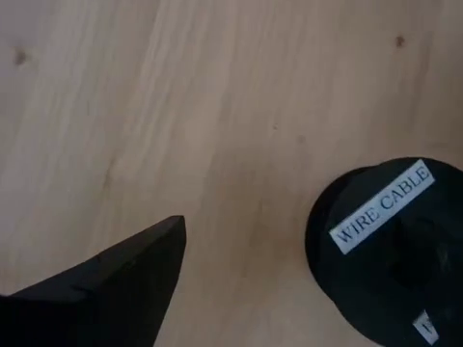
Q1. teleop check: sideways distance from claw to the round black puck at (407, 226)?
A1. Right by 0.04 m.

